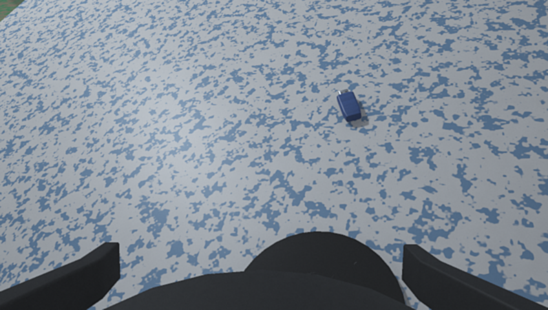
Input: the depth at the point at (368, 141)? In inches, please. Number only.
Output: 11.9
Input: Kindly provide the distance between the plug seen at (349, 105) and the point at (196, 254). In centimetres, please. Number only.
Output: 16.0
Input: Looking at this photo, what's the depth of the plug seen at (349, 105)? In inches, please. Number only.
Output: 12.6
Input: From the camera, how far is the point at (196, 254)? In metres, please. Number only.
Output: 0.275
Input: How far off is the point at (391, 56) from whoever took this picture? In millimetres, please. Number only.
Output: 359
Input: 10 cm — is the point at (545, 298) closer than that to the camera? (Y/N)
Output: N
